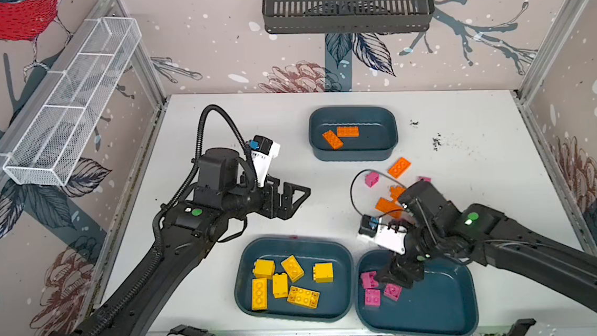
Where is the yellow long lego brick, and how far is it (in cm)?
(259, 286), 85.1 cm
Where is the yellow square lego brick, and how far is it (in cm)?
(323, 272), 85.0 cm
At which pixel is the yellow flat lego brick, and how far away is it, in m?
(290, 265), 0.876 m
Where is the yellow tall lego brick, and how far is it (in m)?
(280, 281), 0.842 m
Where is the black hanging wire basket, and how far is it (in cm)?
(311, 5), 110.3 cm
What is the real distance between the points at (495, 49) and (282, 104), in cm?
68.8
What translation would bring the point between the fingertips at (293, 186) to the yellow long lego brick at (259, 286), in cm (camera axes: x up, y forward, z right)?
-22.9, 4.6, -8.0
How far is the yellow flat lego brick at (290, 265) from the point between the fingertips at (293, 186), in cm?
20.5
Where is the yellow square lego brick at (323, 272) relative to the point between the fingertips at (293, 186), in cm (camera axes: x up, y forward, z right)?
-19.8, 4.5, 6.2
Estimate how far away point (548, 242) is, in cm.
52.2
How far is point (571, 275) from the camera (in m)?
0.478
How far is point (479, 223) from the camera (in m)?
0.581
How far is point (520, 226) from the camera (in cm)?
55.5
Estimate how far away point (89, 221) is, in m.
0.924
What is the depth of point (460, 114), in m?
1.225
